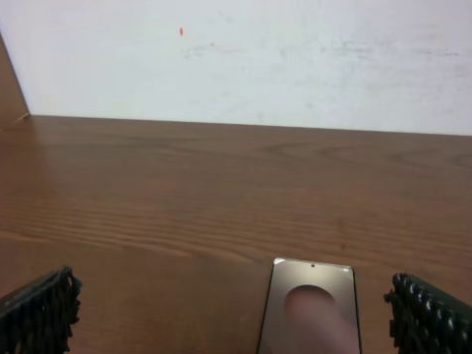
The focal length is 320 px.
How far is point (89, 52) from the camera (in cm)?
59.2
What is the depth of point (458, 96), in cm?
54.8
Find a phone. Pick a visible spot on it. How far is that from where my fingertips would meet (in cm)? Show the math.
Where the fingertips would meet: pixel (238, 290), depth ≈ 9.5 cm
Phone: pixel (310, 324), depth ≈ 25.8 cm
Forward = object depth - fingertip depth = 25.8 - 9.5 = 16.3 cm
Right of the fingertips ≈ 5.7 cm
Down from the fingertips ≈ 8.6 cm
Total distance = sqrt(forward^2 + right^2 + down^2) = sqrt(16.3^2 + 5.7^2 + 8.6^2) = 19.3 cm
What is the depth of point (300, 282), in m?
0.290
